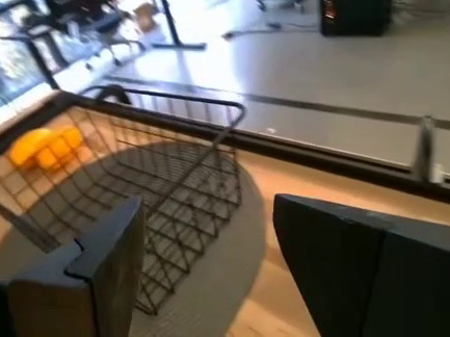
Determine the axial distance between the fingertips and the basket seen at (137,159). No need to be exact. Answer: approximately 0.41 meters
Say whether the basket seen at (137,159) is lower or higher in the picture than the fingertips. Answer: higher
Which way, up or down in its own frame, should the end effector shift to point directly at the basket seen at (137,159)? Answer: down
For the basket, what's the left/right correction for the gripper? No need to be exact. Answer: 0.08 meters left
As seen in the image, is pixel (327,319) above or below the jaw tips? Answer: below
